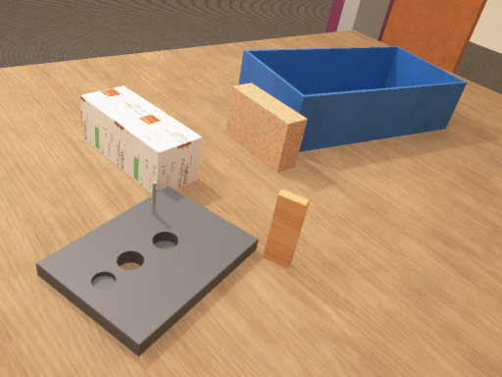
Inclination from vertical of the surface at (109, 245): 90 degrees
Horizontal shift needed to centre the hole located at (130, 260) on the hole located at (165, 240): 4.1 cm
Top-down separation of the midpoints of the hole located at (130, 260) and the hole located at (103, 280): 3.1 cm
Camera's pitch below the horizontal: 35 degrees
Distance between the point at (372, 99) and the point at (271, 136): 17.7 cm
